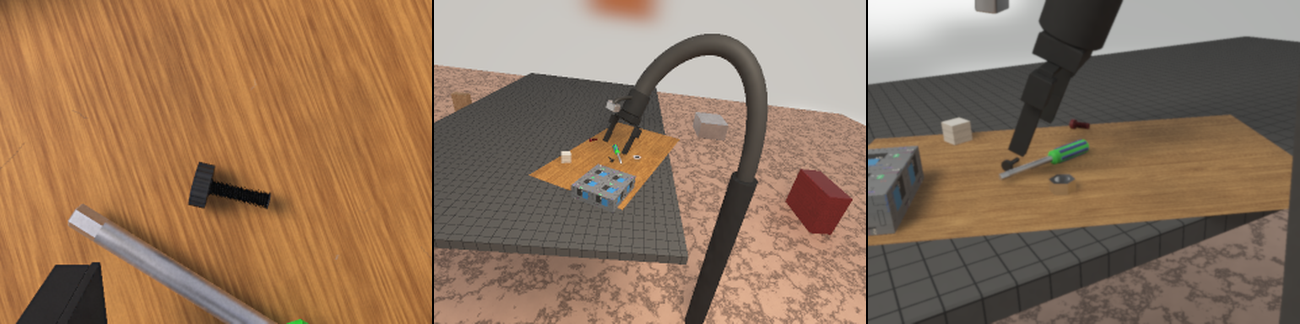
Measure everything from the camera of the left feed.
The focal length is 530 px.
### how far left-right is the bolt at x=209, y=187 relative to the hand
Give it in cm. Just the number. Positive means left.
2.2

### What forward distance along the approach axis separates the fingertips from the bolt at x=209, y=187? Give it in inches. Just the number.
1.4

